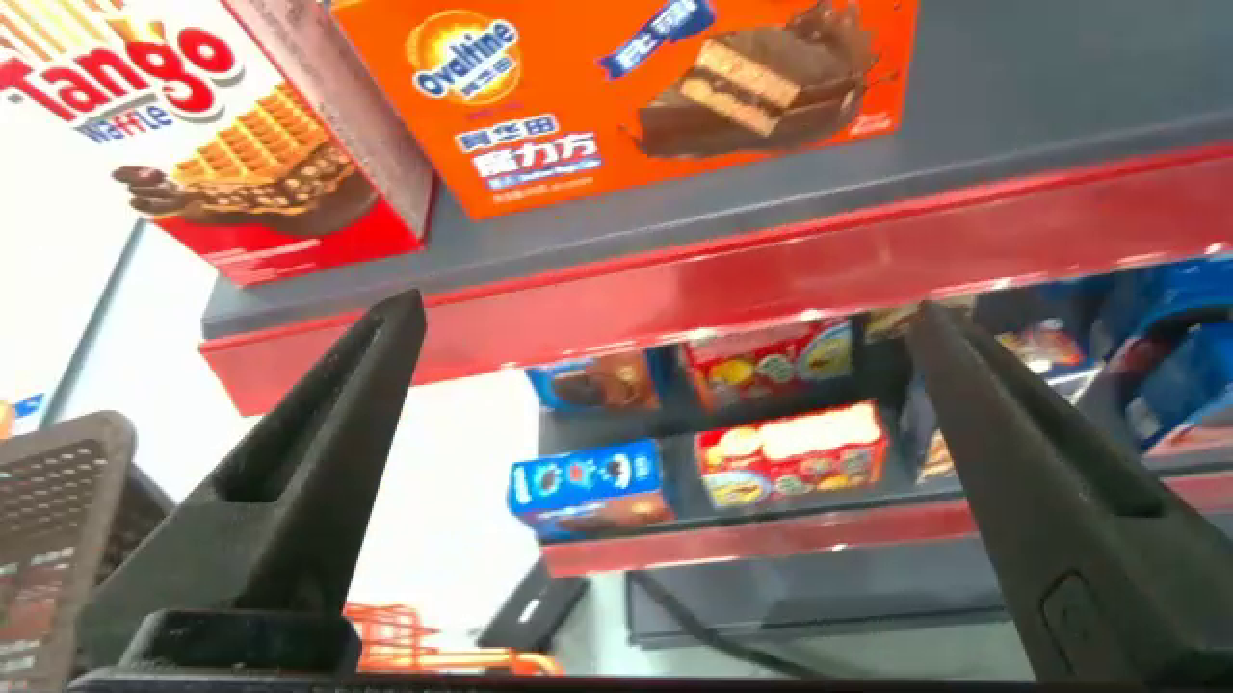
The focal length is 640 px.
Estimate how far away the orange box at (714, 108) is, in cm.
21.6
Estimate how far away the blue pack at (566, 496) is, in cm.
55.0
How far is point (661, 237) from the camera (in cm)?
22.9
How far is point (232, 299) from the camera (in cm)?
26.7
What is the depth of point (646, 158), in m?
0.229
